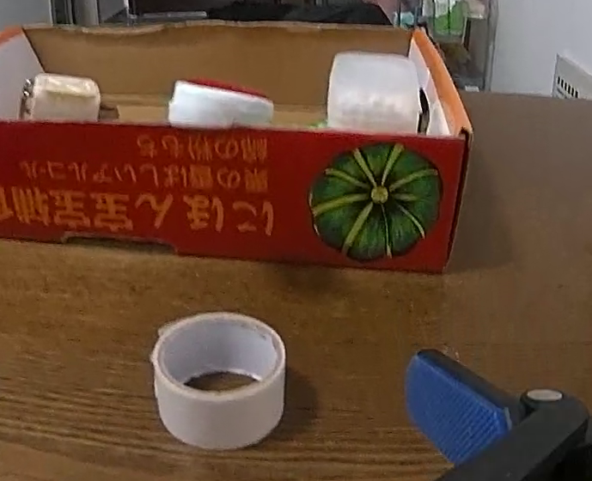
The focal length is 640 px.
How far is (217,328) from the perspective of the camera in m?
0.226

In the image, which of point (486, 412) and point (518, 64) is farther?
point (518, 64)

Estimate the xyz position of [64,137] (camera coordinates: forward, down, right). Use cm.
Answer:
(27.9, -4.7, -10.6)

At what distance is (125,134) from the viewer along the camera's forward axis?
10.86 inches

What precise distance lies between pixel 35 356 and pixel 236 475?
0.330 feet

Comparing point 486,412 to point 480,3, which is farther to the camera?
point 480,3

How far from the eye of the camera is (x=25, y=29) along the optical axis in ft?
1.572

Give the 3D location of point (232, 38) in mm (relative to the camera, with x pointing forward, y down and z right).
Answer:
(473, -155, -47)

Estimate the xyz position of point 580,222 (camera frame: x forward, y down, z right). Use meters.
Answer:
(0.354, -0.009, 0.170)

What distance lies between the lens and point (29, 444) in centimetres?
20.1

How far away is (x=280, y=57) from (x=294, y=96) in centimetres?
3.3

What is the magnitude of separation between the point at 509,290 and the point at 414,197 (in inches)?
2.64

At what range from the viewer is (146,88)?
501 millimetres

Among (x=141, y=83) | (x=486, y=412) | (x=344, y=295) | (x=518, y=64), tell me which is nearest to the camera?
(x=486, y=412)

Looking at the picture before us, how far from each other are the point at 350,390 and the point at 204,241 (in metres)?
0.109

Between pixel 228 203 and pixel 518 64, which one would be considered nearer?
pixel 228 203

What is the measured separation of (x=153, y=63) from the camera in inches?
19.26

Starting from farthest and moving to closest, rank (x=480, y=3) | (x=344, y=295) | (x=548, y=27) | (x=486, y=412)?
(x=480, y=3) → (x=548, y=27) → (x=344, y=295) → (x=486, y=412)

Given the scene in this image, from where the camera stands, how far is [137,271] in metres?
0.297

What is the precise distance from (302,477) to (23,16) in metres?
3.201

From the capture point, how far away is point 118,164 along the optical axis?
28.5cm

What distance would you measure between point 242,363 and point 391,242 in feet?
0.332

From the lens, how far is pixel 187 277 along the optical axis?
0.295 meters
